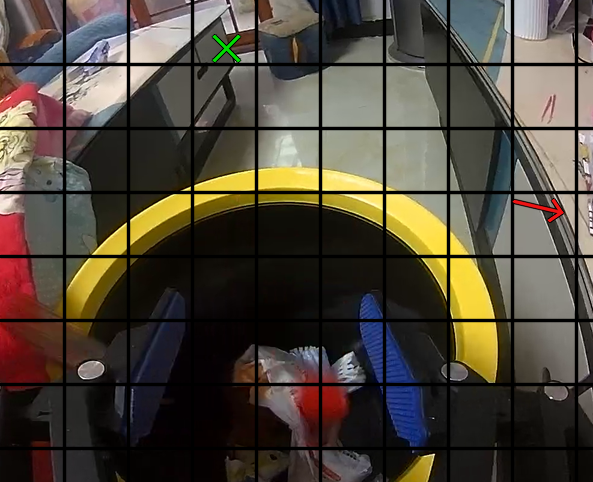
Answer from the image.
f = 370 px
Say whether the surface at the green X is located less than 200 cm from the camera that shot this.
Yep.
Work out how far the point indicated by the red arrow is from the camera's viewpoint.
29.6 cm.
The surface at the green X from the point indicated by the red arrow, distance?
135.3 cm.
